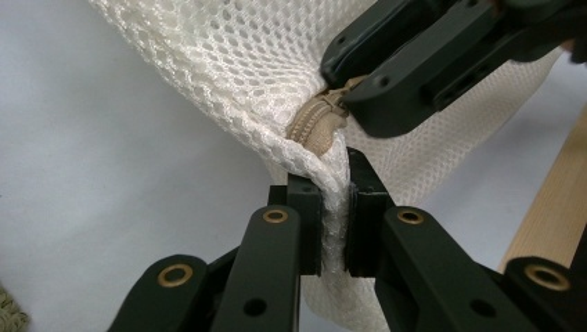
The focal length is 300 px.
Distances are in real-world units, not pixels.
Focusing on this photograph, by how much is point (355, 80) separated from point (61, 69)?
13.6cm

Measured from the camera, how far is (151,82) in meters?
0.147

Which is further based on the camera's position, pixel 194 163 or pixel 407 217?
pixel 194 163

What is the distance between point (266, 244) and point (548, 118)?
0.813 ft

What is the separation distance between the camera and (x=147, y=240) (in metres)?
0.125

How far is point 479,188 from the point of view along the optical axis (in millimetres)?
177

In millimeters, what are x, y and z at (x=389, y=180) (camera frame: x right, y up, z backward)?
(48, -7, -151)

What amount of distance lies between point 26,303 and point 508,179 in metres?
0.247

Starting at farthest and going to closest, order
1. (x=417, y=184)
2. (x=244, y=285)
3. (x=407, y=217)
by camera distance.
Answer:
(x=417, y=184)
(x=407, y=217)
(x=244, y=285)

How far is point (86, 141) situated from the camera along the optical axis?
13.1 cm

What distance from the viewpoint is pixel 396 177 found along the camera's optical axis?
0.504 ft

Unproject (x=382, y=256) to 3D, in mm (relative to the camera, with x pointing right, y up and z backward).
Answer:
(22, -23, -75)

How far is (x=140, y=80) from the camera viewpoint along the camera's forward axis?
14.6 centimetres

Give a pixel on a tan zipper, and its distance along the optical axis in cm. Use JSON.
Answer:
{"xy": [314, 121], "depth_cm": 8.5}

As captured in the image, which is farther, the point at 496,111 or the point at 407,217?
the point at 496,111

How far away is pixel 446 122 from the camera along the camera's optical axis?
167mm

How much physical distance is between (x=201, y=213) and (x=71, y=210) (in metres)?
0.051

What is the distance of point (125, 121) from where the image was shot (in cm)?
13.8
